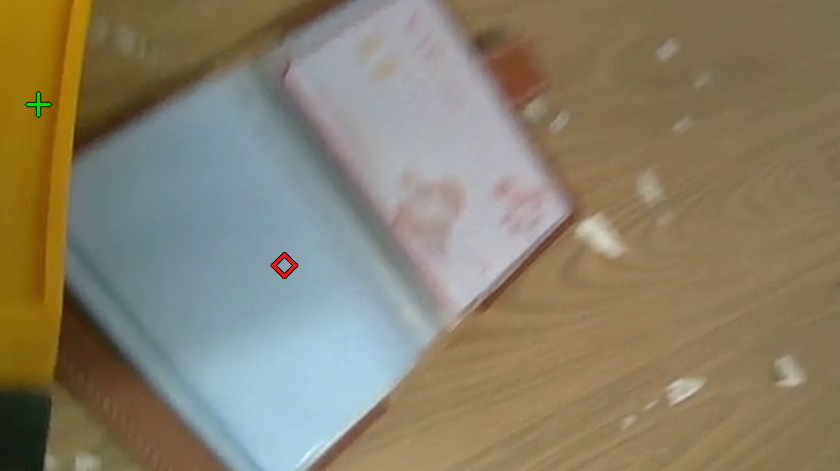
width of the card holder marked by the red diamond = 10 cm
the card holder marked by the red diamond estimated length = 15 cm
